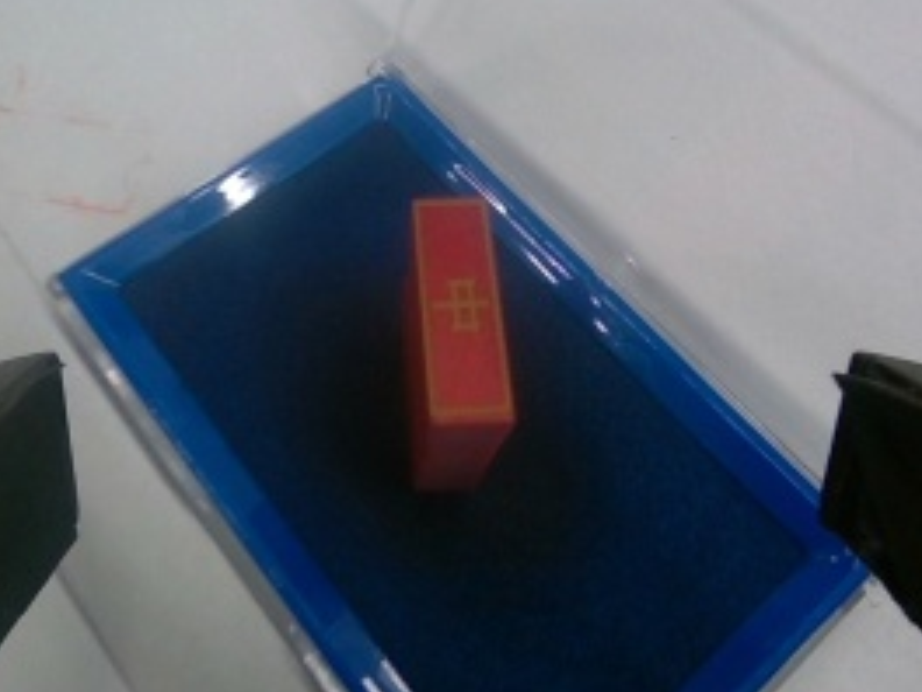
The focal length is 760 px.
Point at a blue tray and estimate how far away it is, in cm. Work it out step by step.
Pixel: (574, 609)
Edges: (264, 593), (644, 326)
Size in pixels = √((644 − 264)² + (593 − 326)²) = 464 px
Actual size ≈ 8.2 cm
Distance = focal length × actual size / size in pixels = 760 × 8.2 / 464 = 13.4 cm
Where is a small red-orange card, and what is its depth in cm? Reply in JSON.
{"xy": [462, 407], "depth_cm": 9.7}
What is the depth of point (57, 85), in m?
0.18
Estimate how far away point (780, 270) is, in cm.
16.6
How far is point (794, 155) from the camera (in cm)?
17.8
